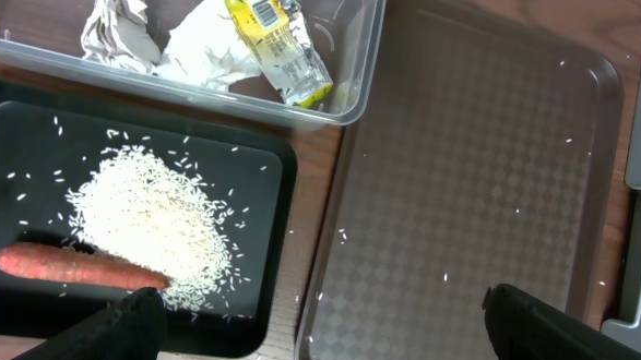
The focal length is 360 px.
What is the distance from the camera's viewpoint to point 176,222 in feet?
1.049

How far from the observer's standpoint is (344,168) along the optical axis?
1.141 feet

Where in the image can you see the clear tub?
[352, 103]

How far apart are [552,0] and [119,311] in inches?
19.63

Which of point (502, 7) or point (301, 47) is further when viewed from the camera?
point (502, 7)

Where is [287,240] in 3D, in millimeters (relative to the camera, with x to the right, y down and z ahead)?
(-31, 57, 338)

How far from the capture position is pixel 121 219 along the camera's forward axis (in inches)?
12.29

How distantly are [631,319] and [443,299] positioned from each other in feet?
0.659

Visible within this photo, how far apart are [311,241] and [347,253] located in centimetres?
3.7

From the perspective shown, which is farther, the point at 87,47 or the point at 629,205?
the point at 629,205

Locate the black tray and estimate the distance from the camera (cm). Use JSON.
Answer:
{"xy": [265, 309], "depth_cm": 32.8}

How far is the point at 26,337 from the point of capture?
291 mm

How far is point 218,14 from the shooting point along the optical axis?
1.005ft

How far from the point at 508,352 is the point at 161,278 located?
0.974ft

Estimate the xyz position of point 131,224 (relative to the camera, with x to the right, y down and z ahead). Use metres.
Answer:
(-0.167, 0.039, 0.313)

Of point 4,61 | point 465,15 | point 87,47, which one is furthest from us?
point 465,15

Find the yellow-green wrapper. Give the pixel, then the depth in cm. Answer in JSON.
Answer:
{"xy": [276, 43], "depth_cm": 32.3}

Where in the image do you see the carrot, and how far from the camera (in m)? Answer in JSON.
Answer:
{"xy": [69, 267], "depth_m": 0.289}

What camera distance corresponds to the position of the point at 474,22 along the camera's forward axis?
0.376 metres

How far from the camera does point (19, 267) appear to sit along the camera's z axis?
282mm

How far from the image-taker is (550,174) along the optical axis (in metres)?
0.386
